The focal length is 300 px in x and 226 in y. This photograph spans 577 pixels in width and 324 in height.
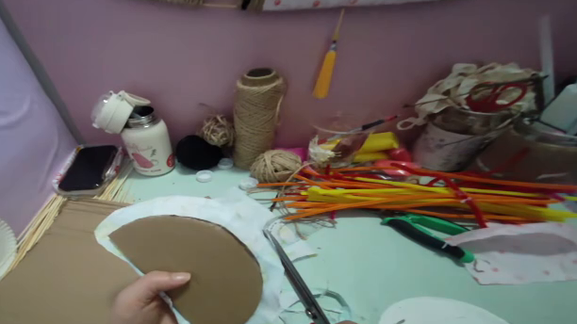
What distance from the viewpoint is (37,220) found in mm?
377

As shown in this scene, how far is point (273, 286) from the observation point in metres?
0.211

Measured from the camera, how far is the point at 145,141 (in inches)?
18.71

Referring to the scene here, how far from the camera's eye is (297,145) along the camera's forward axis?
59.2cm

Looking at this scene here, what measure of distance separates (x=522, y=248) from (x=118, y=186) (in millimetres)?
567

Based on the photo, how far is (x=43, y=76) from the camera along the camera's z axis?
0.448m

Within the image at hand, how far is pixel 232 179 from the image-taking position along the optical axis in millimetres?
526

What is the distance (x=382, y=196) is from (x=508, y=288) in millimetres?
185

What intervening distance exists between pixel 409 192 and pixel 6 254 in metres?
0.581

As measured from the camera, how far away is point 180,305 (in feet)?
0.656

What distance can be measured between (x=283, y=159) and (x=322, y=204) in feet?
0.357

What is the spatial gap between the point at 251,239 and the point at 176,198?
0.077 meters

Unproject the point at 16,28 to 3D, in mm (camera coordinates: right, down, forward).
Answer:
(-379, -265, 398)

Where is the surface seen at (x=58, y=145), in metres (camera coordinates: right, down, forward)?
(-0.411, -0.061, 0.478)

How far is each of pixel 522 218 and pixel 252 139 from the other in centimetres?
36.8

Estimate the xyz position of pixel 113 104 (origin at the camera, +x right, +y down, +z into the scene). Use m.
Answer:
(-0.256, -0.124, 0.436)

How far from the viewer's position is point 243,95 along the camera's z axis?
464 millimetres

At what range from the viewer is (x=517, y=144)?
1.642ft
